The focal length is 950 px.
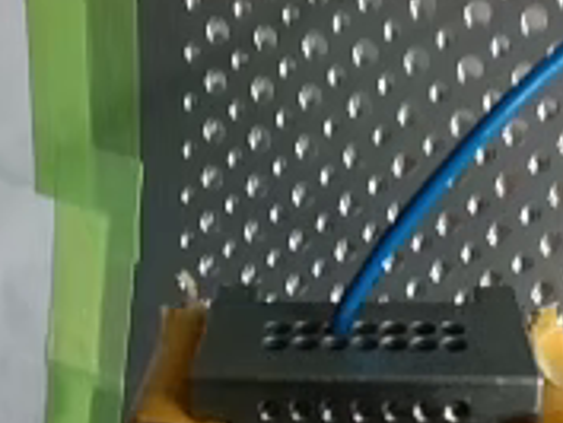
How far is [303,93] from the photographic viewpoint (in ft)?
1.218

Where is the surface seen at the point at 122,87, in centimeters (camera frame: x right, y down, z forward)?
(-6.5, -5.1, 39.8)

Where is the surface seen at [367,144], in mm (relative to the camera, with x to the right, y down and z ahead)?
(33, -26, 368)

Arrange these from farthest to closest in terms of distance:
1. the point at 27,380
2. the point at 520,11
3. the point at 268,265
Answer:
the point at 27,380
the point at 268,265
the point at 520,11

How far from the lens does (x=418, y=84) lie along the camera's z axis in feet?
1.155

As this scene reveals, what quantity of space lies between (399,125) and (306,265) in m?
0.073

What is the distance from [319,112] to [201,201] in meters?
0.067

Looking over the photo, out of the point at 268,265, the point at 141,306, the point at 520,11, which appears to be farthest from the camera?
the point at 141,306

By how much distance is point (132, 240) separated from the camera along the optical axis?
42.2cm

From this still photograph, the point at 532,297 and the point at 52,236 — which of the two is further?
the point at 52,236

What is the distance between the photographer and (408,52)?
0.350m

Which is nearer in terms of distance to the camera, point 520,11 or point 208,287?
point 520,11

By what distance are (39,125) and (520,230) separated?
208mm

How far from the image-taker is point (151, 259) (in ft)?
1.383

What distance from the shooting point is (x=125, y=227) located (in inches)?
16.56

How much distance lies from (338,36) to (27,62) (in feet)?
0.454

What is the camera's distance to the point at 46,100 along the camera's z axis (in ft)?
1.357

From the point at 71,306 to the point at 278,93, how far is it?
14.8 cm

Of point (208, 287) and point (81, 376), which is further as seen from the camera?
point (81, 376)

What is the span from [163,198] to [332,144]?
3.19 inches

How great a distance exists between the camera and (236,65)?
1.236 feet

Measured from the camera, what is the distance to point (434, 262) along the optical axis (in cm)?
37.4

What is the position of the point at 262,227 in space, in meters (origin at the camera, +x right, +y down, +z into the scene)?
(-0.008, 0.007, 0.396)
